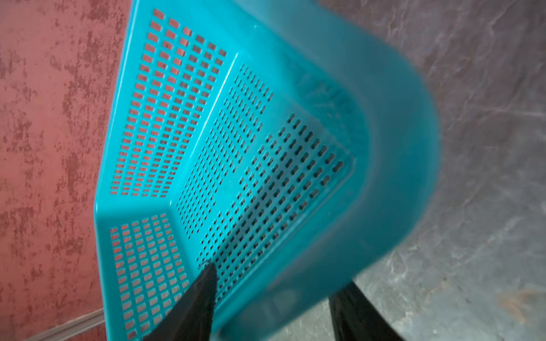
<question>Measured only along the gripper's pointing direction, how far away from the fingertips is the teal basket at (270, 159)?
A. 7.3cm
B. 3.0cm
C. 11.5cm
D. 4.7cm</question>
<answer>C</answer>
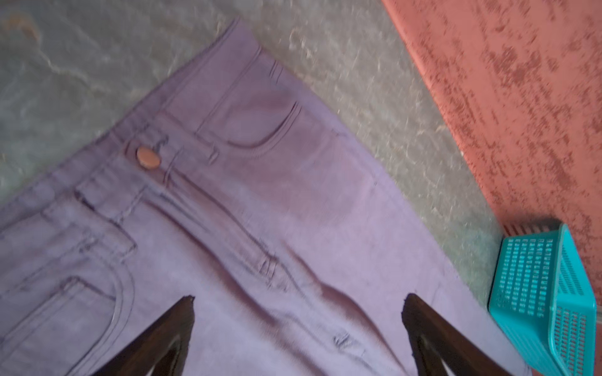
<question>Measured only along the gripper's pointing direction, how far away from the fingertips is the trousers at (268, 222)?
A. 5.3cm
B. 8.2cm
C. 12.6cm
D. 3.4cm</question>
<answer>C</answer>
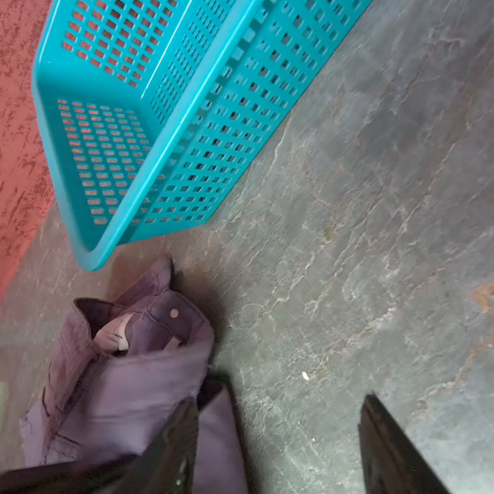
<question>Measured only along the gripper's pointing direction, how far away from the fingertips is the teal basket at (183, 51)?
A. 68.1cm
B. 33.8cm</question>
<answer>B</answer>
